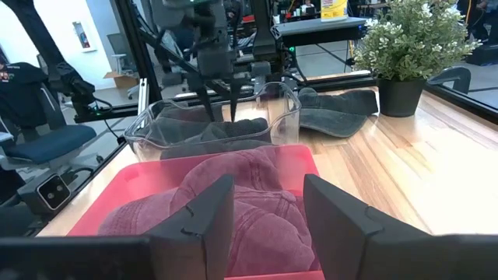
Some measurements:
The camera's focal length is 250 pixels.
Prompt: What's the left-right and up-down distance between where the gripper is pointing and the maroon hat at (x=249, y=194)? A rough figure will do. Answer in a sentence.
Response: For a straight-on approach to the maroon hat at (x=249, y=194), shift the end effector 1cm to the left and 7cm down.

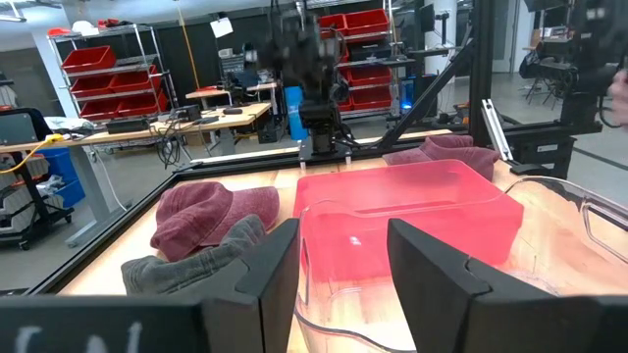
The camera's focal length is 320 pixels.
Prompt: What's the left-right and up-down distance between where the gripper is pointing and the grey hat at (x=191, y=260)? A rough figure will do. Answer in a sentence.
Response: For a straight-on approach to the grey hat at (x=191, y=260), shift the end effector 15cm to the left and 15cm down.

